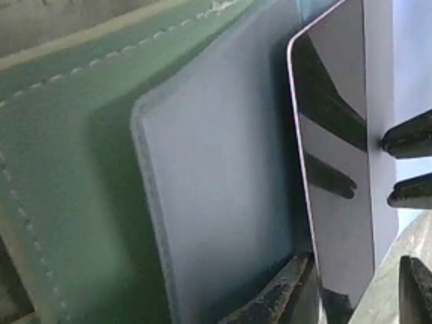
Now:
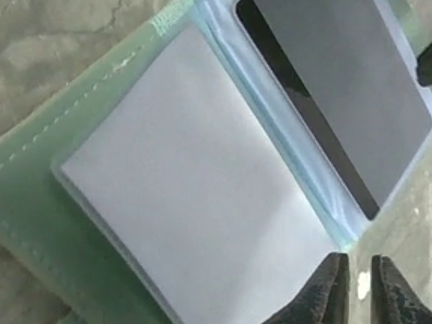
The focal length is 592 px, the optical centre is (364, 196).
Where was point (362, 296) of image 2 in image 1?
hidden
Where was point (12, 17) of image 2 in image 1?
out of view
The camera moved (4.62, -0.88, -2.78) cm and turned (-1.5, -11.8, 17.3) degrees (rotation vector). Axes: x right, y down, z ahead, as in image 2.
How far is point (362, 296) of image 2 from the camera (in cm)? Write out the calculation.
Match in image 1: hidden, so can't triangulate
Depth ≈ 22.5 cm
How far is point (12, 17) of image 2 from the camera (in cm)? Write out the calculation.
Match in image 1: out of view, so can't triangulate
Depth ≈ 12.6 cm
